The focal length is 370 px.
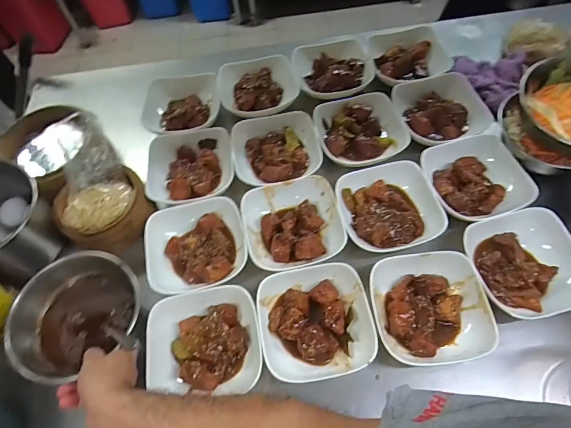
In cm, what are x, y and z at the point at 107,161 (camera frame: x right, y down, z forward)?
(-29.3, -8.6, 60.5)

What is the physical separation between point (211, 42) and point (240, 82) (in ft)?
6.366

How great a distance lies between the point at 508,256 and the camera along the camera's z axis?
535 mm

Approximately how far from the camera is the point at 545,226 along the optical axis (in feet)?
1.786

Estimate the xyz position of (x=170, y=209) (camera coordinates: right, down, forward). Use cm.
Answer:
(-18.3, -0.6, 58.6)

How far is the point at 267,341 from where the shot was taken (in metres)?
0.487

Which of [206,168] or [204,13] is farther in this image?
[204,13]

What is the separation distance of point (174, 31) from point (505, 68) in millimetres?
2293

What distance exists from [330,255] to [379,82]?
37.0 cm

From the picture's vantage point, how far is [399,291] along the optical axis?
515 millimetres

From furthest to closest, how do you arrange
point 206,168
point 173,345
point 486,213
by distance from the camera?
point 206,168
point 486,213
point 173,345

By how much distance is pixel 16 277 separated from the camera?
0.556 m

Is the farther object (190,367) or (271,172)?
(271,172)

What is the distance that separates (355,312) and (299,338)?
89 mm

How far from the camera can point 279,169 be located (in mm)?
629

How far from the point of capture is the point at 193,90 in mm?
766

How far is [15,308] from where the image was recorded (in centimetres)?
49.0

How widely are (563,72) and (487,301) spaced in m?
0.400

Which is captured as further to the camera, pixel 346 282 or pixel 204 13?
pixel 204 13

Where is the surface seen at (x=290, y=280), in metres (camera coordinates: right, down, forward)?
(0.007, 0.097, 0.531)

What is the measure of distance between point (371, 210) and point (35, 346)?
1.701ft

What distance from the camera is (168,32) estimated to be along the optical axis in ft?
8.040

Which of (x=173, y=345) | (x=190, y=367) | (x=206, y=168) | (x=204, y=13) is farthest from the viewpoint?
(x=204, y=13)
